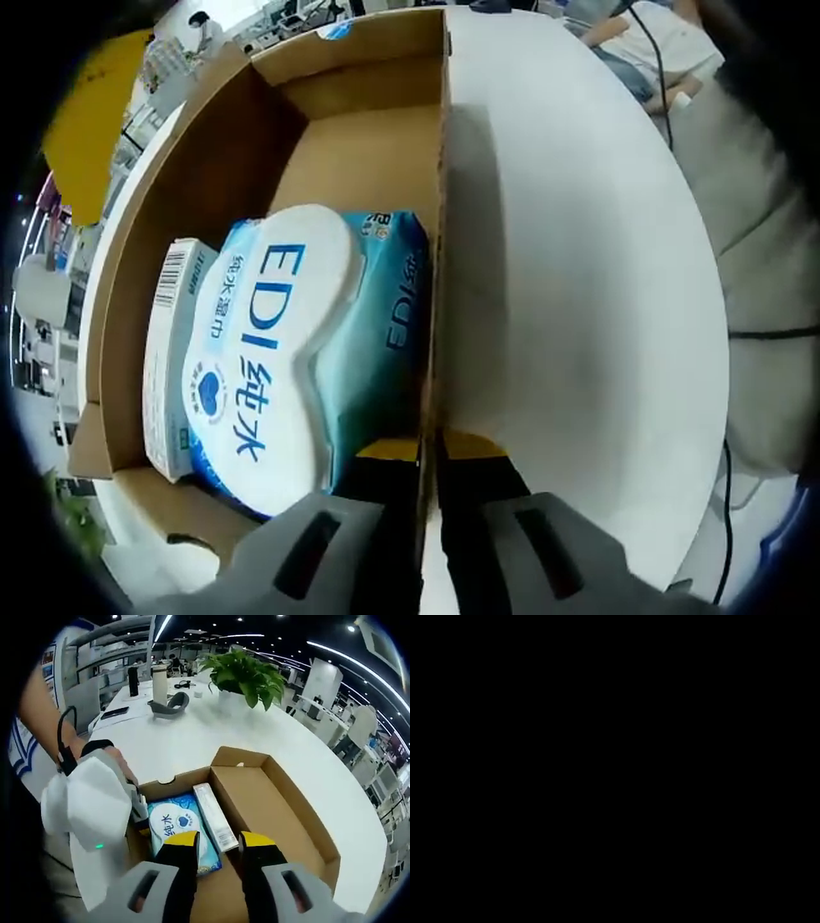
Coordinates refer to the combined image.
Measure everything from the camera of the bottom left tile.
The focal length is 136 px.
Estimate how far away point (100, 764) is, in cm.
7.7
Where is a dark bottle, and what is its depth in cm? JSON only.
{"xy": [132, 682], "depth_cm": 63.7}
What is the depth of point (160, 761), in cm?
34.1
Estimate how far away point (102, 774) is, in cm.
7.9
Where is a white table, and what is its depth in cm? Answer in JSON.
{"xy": [193, 743], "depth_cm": 41.0}
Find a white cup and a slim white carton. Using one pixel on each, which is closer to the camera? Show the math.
White cup: pixel (160, 684), depth ≈ 45.0 cm
Slim white carton: pixel (215, 815), depth ≈ 19.5 cm
Depths: 19.5 < 45.0
Closer: slim white carton
